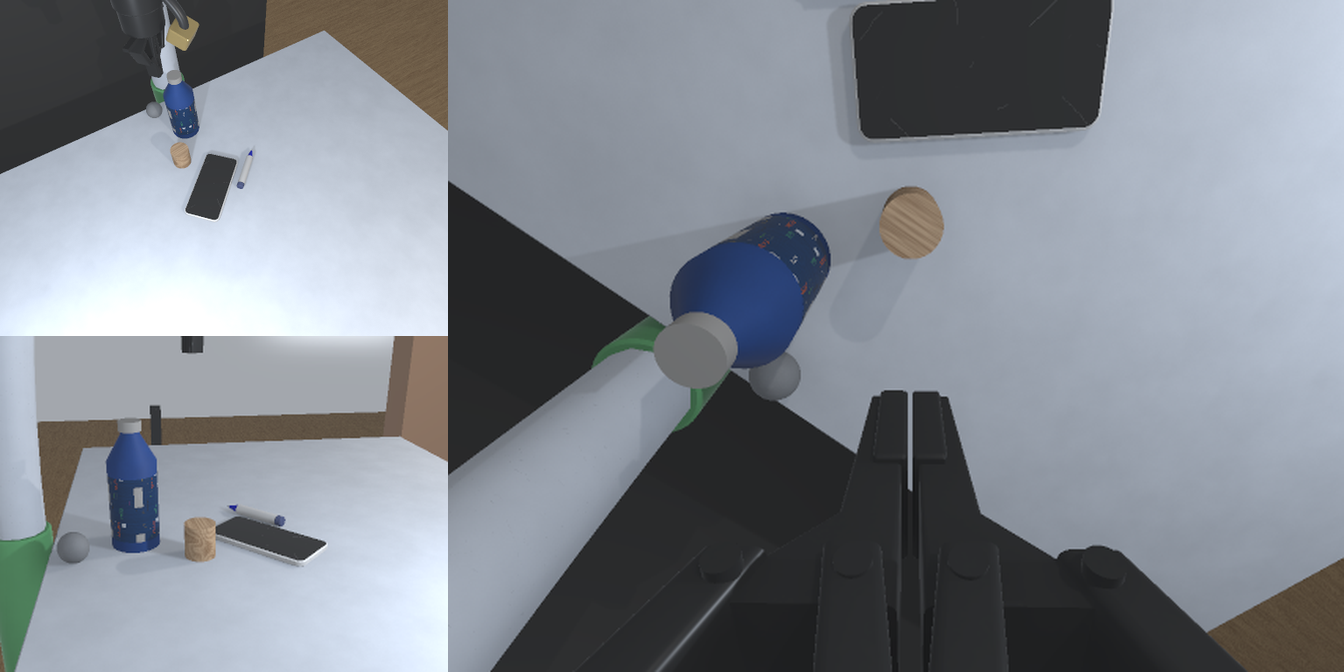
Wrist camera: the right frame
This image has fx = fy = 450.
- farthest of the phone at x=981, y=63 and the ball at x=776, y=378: the ball
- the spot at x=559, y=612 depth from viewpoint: 44.0 centimetres
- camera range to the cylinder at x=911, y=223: 28.6 centimetres
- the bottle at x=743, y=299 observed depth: 20.8 centimetres
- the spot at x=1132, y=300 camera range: 35.2 centimetres
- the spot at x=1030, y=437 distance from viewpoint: 40.4 centimetres
